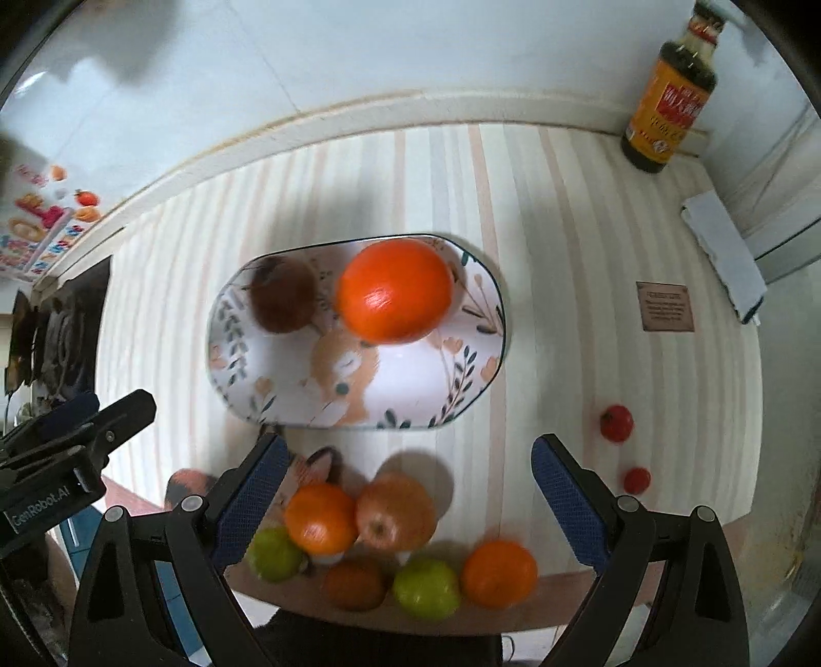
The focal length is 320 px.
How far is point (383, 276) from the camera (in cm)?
19.8
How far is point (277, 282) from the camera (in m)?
0.225
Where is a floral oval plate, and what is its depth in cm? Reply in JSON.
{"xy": [411, 400], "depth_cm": 25.1}
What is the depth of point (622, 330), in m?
0.241
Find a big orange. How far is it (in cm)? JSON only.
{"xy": [395, 290], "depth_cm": 19.8}
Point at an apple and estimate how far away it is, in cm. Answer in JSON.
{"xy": [395, 511], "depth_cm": 19.9}
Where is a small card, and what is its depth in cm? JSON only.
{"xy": [665, 308], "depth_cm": 23.5}
